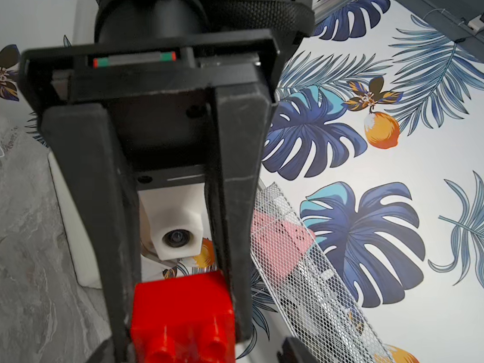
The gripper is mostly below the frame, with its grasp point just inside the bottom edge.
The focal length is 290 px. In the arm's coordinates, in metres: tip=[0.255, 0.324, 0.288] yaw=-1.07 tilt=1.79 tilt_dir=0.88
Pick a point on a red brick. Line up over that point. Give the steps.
Red brick: at (183, 331)
Where the gripper would land: (205, 355)
Gap right in the image ~ -0.011 m
Gap up in the image ~ -0.001 m
Image right, in the arm's axes = (cos(yaw), sin(yaw)) = (cos(-1.07), sin(-1.07)) = (0.480, -0.877)
Image up, in the arm's axes = (-sin(yaw), cos(yaw)) = (0.877, 0.480)
Move = gap right * image right + gap up * image up = -0.011 * (0.480, -0.877) + (-0.001) * (0.877, 0.480) = (-0.006, 0.009) m
New position = tip + move = (0.255, 0.324) + (-0.006, 0.009) = (0.249, 0.333) m
Length of the move = sqrt((-0.006)**2 + 0.009**2) = 0.011 m
Lined up to begin with (within 0.02 m)? 0.011 < 0.02, so yes
